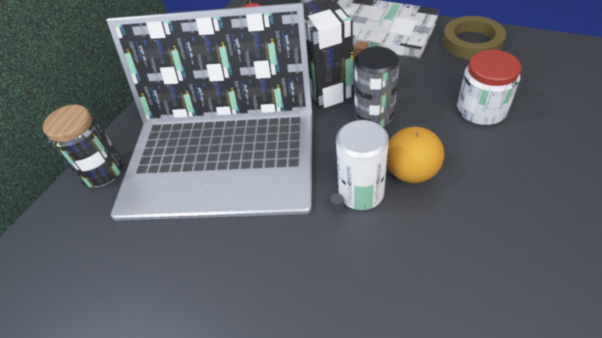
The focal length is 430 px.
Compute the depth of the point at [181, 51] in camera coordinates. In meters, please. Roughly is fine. 0.69 m
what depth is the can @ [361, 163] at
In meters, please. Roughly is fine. 0.54 m
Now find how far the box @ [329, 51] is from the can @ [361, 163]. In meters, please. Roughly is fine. 0.23 m
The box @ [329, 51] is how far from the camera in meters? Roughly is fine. 0.68 m
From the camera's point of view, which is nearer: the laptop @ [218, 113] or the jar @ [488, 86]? The jar
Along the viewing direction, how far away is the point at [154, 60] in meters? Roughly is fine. 0.70 m
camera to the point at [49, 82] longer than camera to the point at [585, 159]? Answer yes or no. Yes
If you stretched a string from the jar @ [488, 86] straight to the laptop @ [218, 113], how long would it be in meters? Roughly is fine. 0.44 m
